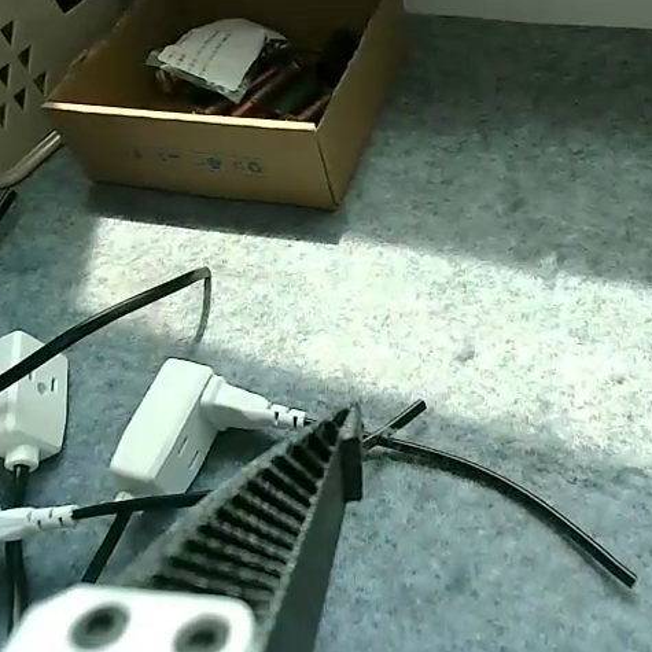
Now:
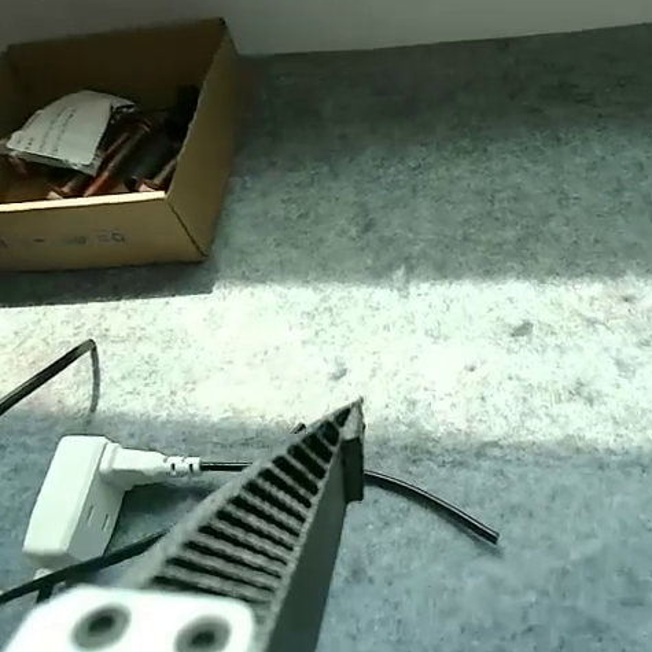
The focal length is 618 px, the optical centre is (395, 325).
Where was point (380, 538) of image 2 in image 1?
[491, 548]
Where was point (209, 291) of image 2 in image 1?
[335, 242]
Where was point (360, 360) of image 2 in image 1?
[491, 346]
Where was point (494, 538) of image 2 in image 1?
[631, 581]
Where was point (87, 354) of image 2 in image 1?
[200, 282]
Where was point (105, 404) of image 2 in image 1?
[210, 336]
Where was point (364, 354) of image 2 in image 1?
[496, 341]
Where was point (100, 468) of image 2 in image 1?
[201, 401]
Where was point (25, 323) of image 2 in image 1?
[143, 239]
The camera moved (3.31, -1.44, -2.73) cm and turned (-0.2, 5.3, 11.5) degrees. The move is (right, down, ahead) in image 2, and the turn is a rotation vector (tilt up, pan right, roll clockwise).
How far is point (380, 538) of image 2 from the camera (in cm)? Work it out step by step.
In image 1: (491, 548)
Lens distortion: small
Corrected for the turn = (491, 548) rotated by (0.2, -5.3, -11.5) degrees = (475, 525)
Shift in x = 475 - 380 = 95 px
Pixels from centre = 475 - 395 = 80 px
Depth = (focal length × move right - pixels from centre × move ahead) / shift = (618 × 3.31 - 80 × (-2.73)) / 95 = (2045.58 - (-218.4)) / 95 = 2263.98 / 95 = 23.8 cm
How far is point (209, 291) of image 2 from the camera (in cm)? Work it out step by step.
In image 1: (335, 242)
Lens distortion: small
Corrected for the turn = (335, 242) rotated by (0.2, -5.3, -11.5) degrees = (261, 258)
Shift in x = 261 - 209 = 52 px
Pixels from centre = 261 - 395 = -134 px
Depth = (focal length × move right - pixels from centre × move ahead) / shift = (618 × 3.31 - (-134) × (-2.73)) / 52 = (2045.58 - 365.82) / 52 = 1679.76 / 52 = 32.3 cm
